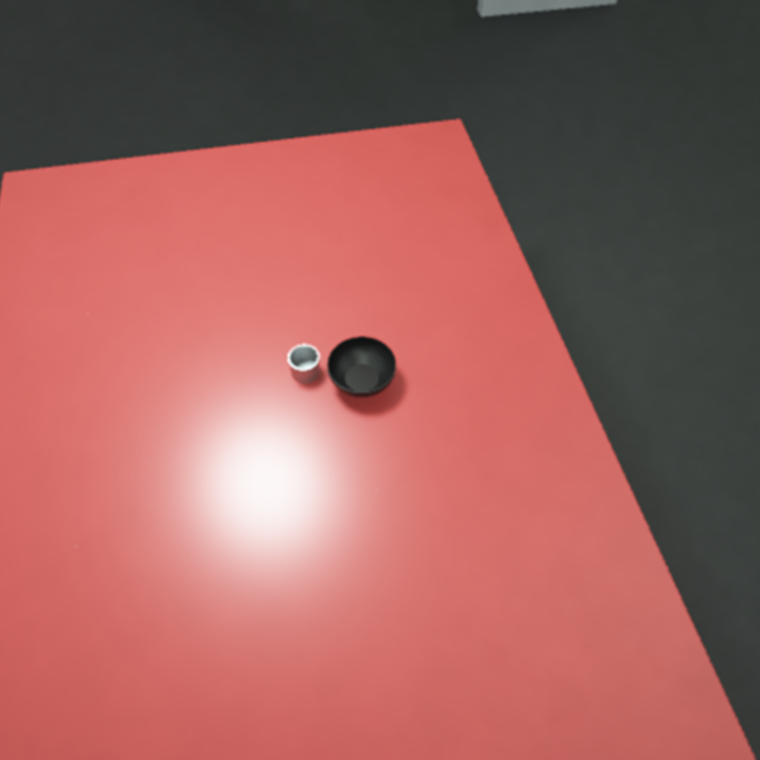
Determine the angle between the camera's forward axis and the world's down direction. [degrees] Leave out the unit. 34
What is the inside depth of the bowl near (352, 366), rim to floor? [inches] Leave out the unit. 1.4
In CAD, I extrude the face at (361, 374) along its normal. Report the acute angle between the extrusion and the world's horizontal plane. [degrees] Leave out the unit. 90
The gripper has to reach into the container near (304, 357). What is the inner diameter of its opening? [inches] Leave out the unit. 1.6
